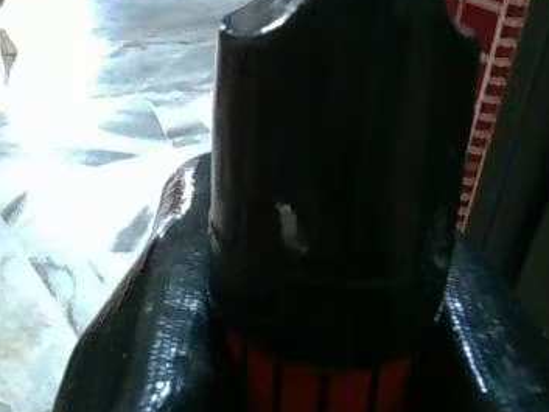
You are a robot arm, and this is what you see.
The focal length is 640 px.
Along the camera's viewing axis, the point at <19, 204> is 1373 mm out.
Between the point at <408, 356> and the point at <38, 370>, the object deeper in the scene is the point at <38, 370>.
Of the point at <10, 353> and the point at <153, 252>, the camera is closer to the point at <153, 252>.
Seen from the camera, the point at <129, 282> lies at a depth of 66 mm.
The distance between the lens and the point at <27, 199> is 1390 mm.
